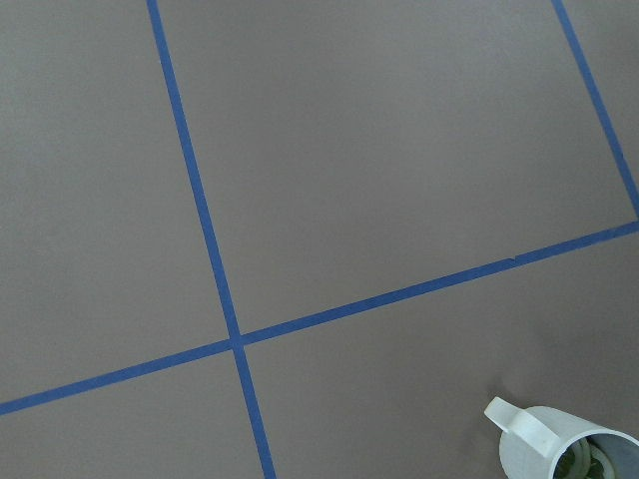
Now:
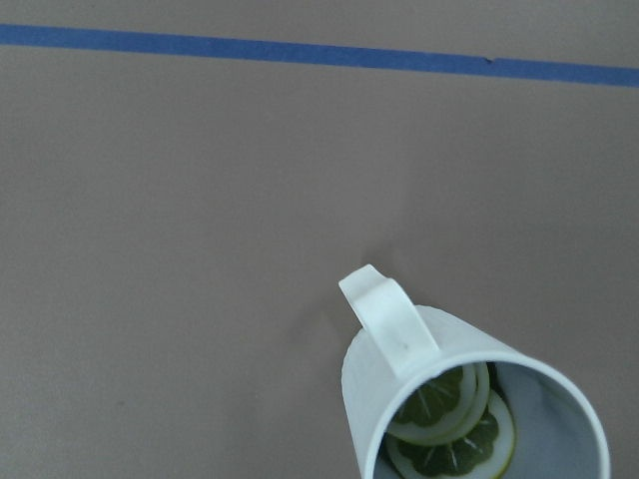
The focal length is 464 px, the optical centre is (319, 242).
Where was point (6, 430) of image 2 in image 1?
out of view
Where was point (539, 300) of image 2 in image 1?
out of view
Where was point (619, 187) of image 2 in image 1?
out of view
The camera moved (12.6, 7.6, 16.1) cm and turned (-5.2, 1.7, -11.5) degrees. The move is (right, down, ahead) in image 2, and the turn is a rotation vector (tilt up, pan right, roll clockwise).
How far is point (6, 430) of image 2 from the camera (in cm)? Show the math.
In image 1: out of view, so can't triangulate
Depth ≈ 22.8 cm
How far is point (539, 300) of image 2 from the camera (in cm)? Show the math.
In image 1: out of view, so can't triangulate
Depth ≈ 23.9 cm
